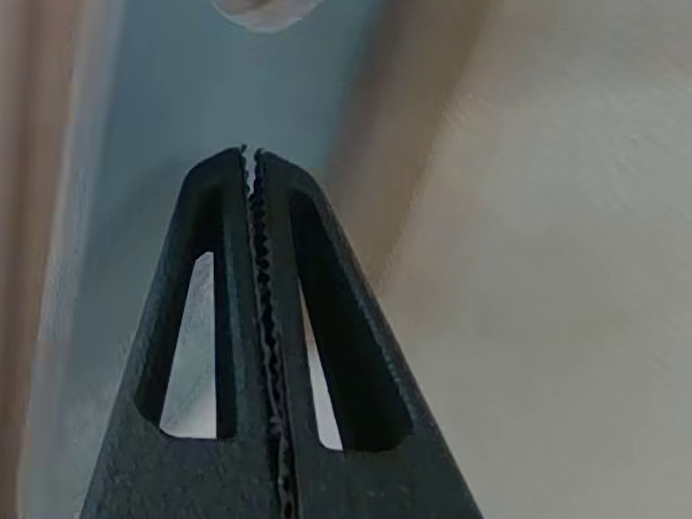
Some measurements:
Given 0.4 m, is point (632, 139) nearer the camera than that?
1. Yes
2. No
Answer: 1. Yes
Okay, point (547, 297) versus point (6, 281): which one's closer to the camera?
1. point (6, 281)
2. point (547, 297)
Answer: 2. point (547, 297)
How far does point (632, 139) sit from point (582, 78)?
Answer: 0.015 m
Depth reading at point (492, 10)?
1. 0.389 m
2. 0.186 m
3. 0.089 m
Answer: 2. 0.186 m
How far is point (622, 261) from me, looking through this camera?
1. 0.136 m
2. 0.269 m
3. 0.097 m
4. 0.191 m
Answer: 4. 0.191 m
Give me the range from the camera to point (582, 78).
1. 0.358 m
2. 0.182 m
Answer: 2. 0.182 m
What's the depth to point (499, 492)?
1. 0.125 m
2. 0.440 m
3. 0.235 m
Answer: 3. 0.235 m
